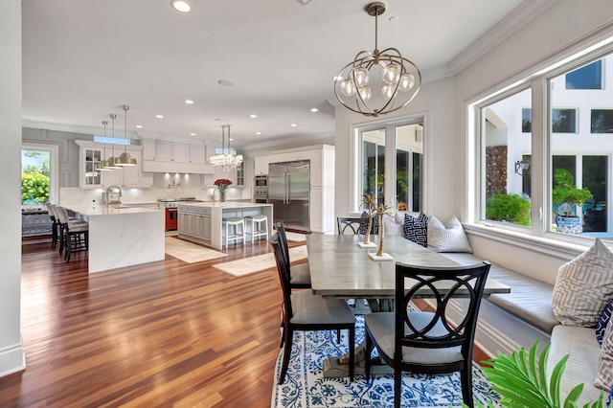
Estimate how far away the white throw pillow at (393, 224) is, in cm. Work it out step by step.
Edge pixels: (386, 214), (386, 236)
True size ≈ 26.4 cm
Size in pixels = 236 − 214 = 22 px
Focal length ≈ 290 px
Distance from the camera = focal length × true size ÷ size in pixels = 290 × 26.4 ÷ 22 = 348.0 cm
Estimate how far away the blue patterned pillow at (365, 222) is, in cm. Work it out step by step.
Edge pixels: (365, 210), (365, 235)
True size ≈ 29.5 cm
Size in pixels = 235 − 210 = 25 px
Distance from the camera = focal length × true size ÷ size in pixels = 290 × 29.5 ÷ 25 = 342.2 cm
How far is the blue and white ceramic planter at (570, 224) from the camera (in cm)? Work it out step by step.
Edge pixels: (556, 224), (582, 224)
True size ≈ 20.8 cm
Size in pixels = 582 − 556 = 26 px
Distance from the camera = focal length × true size ÷ size in pixels = 290 × 20.8 ÷ 26 = 232.0 cm
